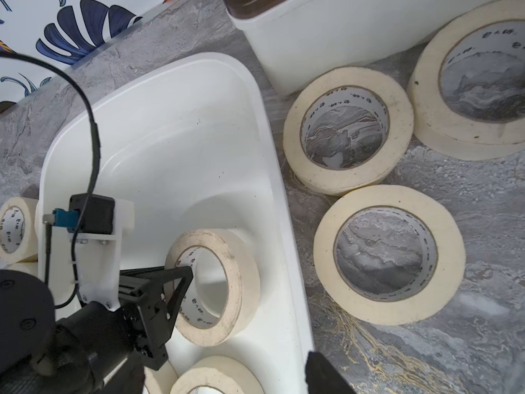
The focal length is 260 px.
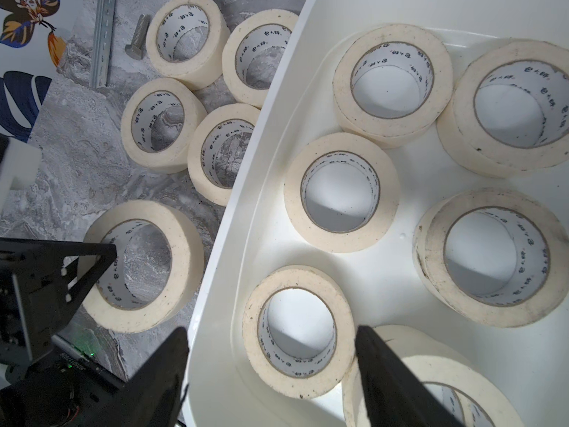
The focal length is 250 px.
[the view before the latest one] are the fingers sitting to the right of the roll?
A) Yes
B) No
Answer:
B
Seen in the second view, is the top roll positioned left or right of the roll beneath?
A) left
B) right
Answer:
A
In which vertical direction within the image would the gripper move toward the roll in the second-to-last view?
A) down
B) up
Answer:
B
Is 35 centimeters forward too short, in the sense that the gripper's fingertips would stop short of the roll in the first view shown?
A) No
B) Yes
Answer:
A
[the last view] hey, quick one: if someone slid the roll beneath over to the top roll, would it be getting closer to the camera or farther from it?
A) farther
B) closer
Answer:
A
